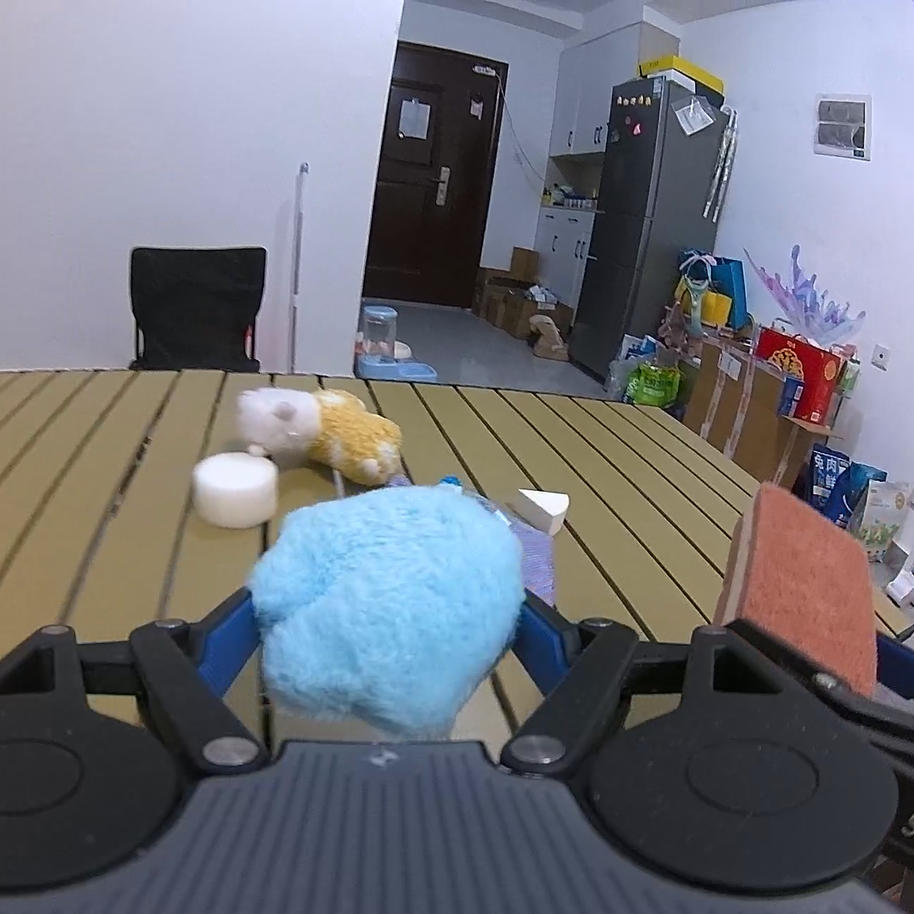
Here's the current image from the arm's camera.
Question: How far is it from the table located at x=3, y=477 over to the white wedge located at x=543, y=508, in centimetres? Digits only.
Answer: 46

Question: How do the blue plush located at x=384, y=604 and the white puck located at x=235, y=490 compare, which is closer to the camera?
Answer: blue plush

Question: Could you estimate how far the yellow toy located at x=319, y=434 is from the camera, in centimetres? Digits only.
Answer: 42

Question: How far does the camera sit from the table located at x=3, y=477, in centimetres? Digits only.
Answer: 37

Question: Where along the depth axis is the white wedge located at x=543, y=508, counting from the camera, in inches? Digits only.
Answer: 16

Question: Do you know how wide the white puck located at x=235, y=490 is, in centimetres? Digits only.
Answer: 6

